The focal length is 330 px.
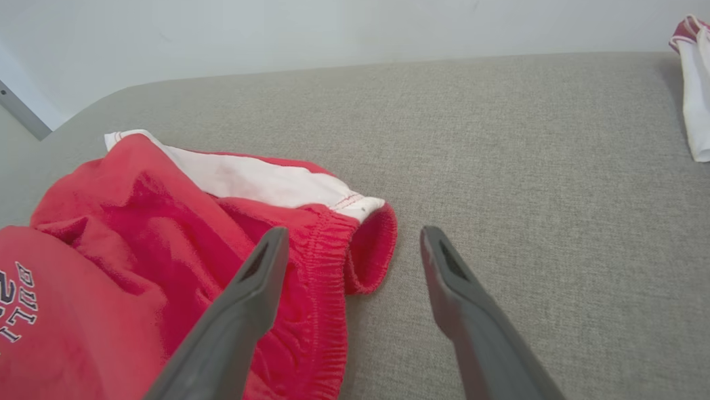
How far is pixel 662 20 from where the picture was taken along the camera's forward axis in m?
0.34

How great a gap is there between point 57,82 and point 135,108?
0.64 meters

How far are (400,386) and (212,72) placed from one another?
648mm

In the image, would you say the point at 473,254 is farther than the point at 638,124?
No

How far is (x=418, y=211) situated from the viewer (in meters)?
0.18

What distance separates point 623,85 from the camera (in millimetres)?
227

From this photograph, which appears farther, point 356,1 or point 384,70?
point 356,1

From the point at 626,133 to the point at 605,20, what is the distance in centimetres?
27.1

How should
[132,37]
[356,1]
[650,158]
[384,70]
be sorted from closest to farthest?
[650,158] → [384,70] → [356,1] → [132,37]

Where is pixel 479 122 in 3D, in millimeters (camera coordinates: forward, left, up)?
(227, -86, 54)

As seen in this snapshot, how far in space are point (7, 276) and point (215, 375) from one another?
0.22m

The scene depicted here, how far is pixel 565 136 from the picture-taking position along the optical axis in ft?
0.66

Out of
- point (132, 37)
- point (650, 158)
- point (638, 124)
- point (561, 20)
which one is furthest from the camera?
point (132, 37)

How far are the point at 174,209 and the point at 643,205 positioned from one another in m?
0.25

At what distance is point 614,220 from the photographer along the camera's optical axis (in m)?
0.16

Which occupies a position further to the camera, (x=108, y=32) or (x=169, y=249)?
(x=108, y=32)

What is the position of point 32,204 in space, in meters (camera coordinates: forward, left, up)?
(0.304, 0.299, -0.004)

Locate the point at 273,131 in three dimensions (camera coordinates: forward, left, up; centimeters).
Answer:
(27.6, 6.7, 5.6)

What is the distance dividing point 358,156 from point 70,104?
1008mm

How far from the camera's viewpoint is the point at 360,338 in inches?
5.88

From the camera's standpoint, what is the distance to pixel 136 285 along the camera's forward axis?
0.585 ft

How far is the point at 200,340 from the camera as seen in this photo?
66 mm

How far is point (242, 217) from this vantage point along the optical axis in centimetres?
17.5
